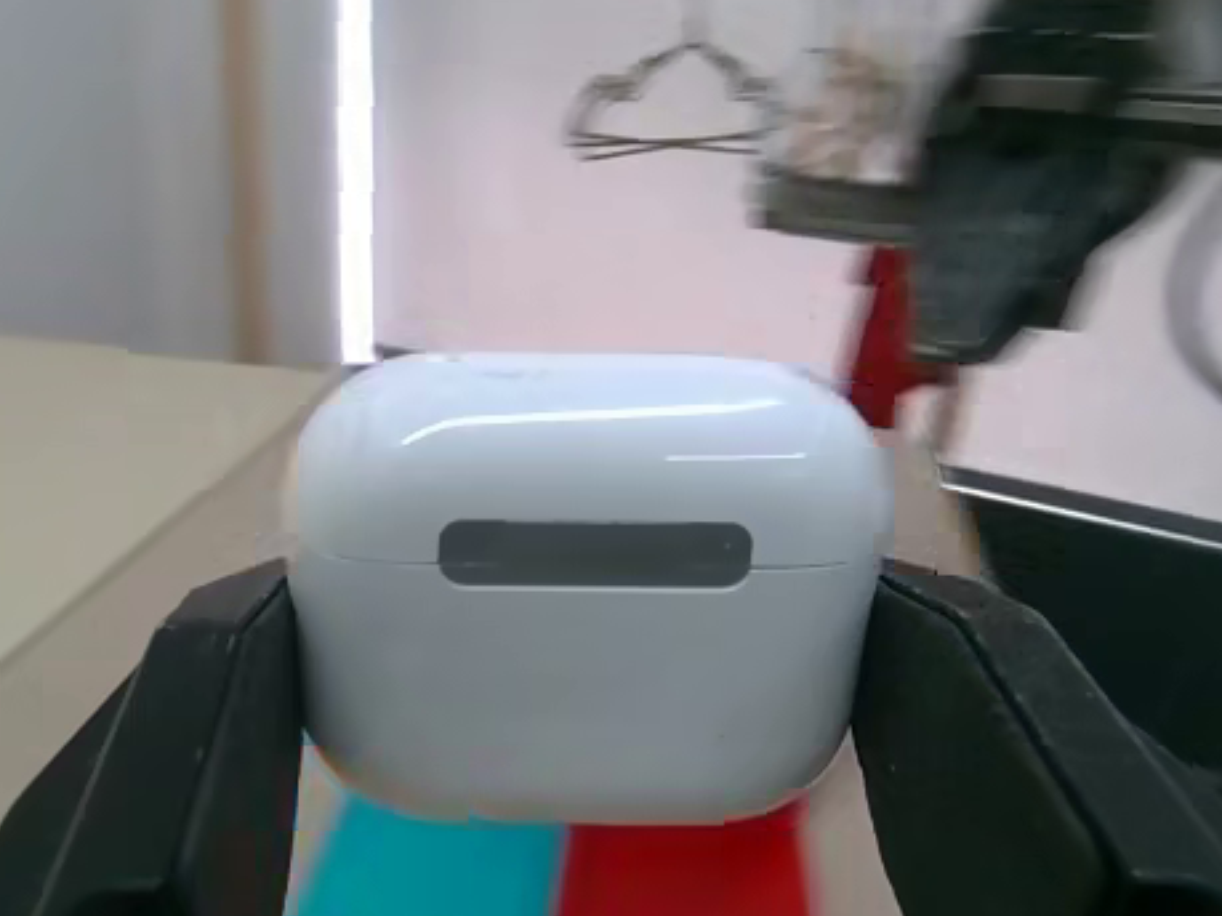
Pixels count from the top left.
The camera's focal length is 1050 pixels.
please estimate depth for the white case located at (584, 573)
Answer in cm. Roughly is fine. roughly 9cm
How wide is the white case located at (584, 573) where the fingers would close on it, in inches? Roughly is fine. roughly 2in
